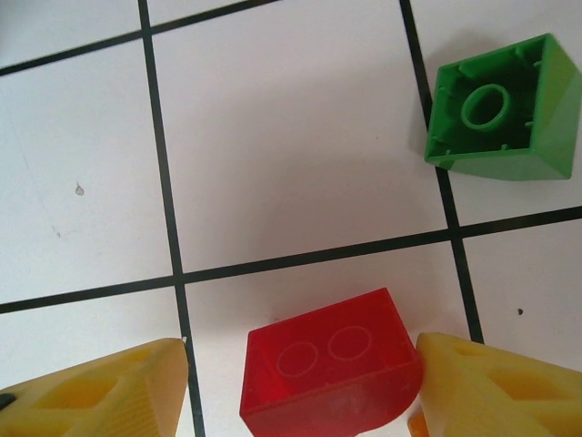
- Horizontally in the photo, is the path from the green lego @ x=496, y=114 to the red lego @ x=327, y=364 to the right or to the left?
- Left
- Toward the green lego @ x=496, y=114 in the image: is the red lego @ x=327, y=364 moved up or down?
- Up
